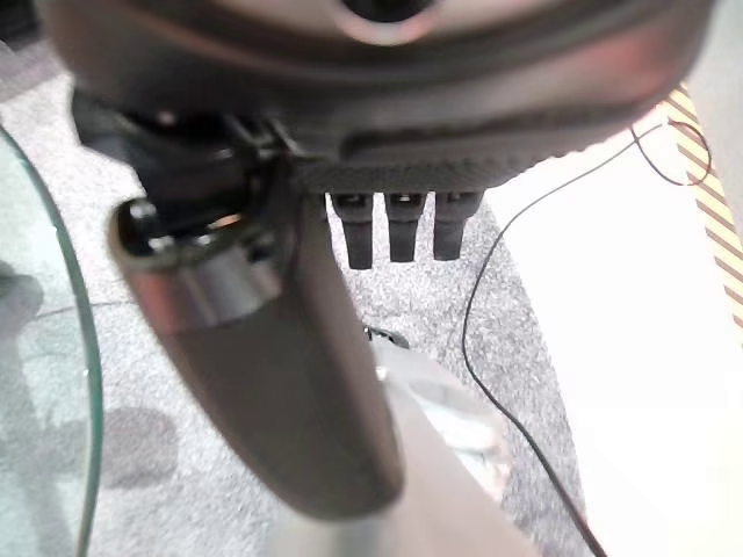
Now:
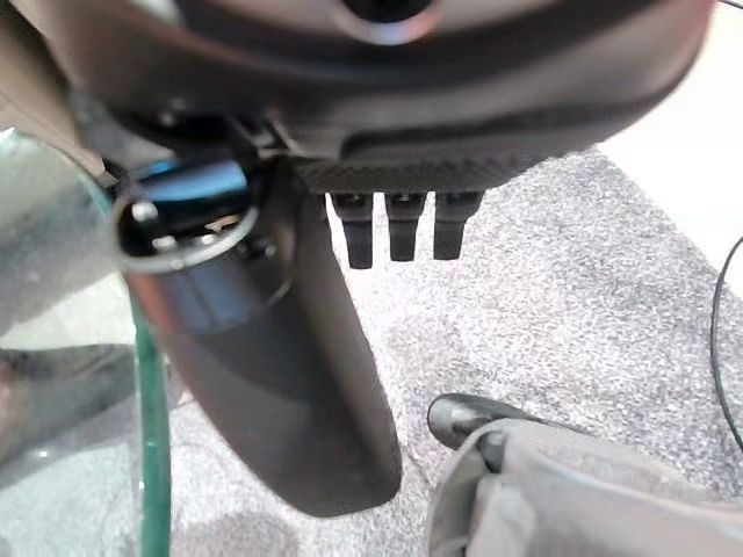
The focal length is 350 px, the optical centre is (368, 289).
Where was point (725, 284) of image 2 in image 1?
[502, 240]
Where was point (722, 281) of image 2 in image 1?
[501, 237]
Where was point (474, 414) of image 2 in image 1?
hidden
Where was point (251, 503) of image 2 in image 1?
[129, 399]
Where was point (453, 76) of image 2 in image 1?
on the gripper
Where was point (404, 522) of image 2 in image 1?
hidden
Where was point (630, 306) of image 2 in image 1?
hidden
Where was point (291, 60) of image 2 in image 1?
on the gripper
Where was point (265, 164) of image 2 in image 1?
on the gripper
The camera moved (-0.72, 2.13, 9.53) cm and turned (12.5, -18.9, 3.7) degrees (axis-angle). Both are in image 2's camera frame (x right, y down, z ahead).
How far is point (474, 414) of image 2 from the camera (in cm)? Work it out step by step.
In image 1: hidden, so can't triangulate
Depth ≈ 40.3 cm
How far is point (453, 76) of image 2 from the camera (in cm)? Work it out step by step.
In image 1: it moves with the camera, so can't triangulate
Depth ≈ 4.7 cm
